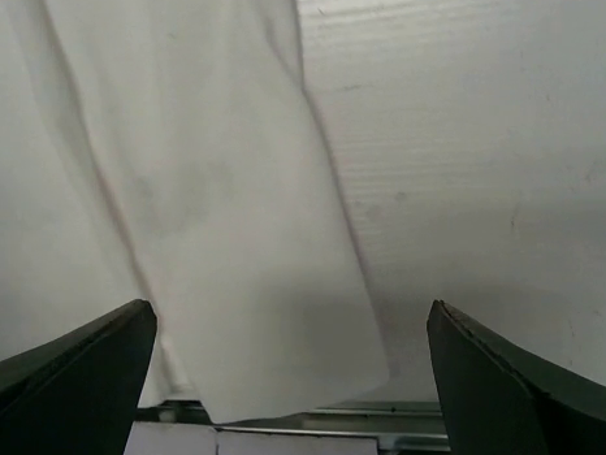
- how far left-right is the cloth at (111, 146) relative to the hand
A: 92 millimetres to the right
B: 92 millimetres to the left
- B
- How far does the hand need to go straight ahead to be even with the cloth at (111, 146)?
A: 224 millimetres
B: 439 millimetres
C: 114 millimetres
D: 862 millimetres
- C
